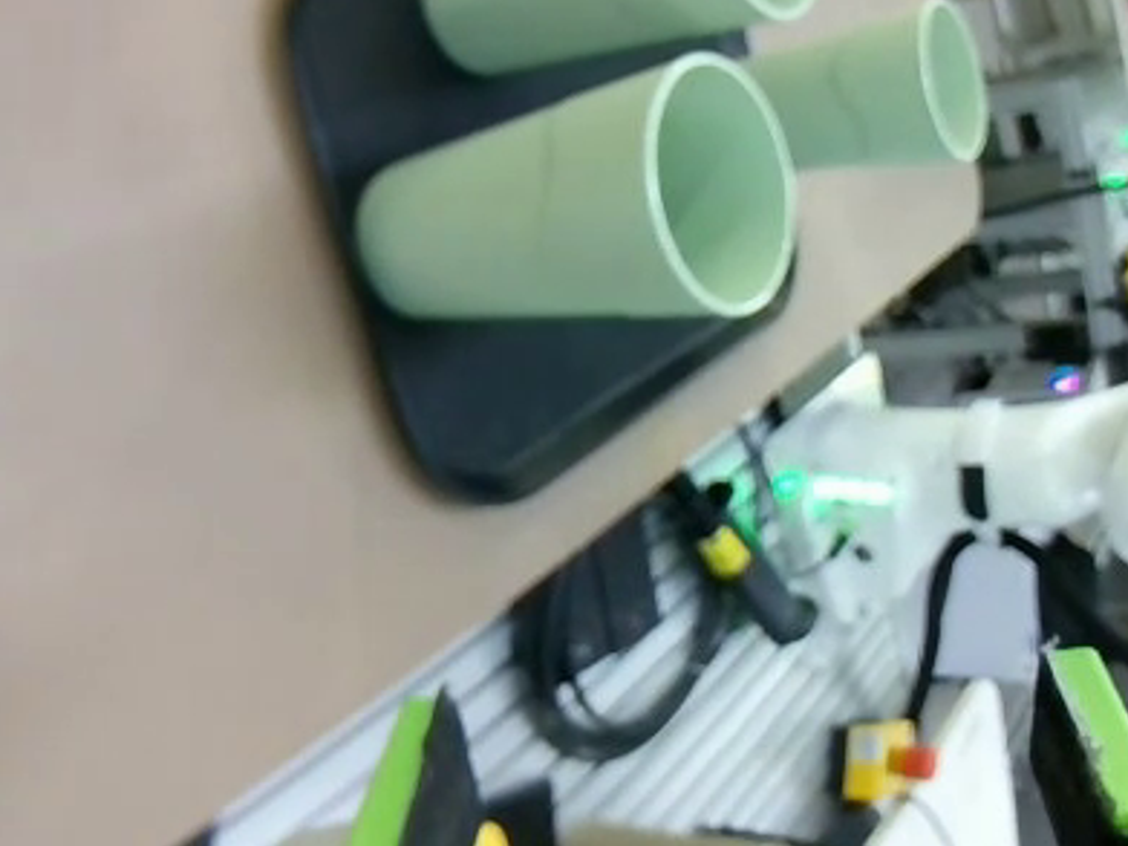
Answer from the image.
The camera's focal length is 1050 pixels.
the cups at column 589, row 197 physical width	7.4 cm
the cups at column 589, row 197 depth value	32.1 cm
